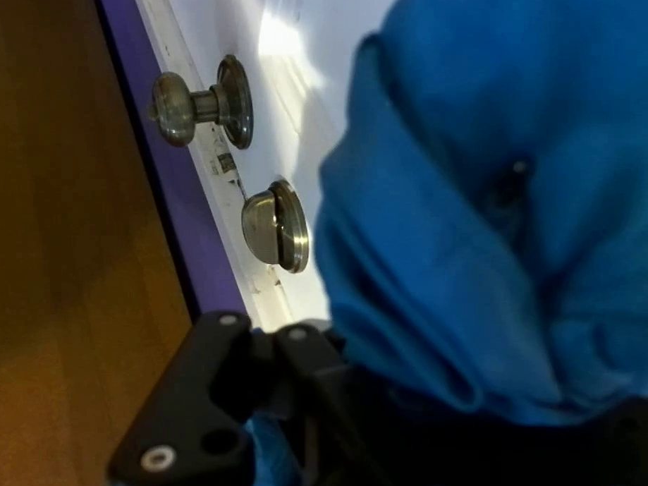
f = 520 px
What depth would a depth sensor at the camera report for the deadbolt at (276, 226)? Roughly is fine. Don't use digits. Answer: Thirteen inches
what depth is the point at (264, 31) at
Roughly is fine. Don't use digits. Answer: Thirteen inches
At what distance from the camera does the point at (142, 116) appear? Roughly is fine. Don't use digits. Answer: Thirty-five inches
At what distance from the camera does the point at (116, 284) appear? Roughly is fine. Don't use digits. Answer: Twenty-nine inches
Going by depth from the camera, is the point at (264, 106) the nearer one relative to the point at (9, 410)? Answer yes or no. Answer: Yes
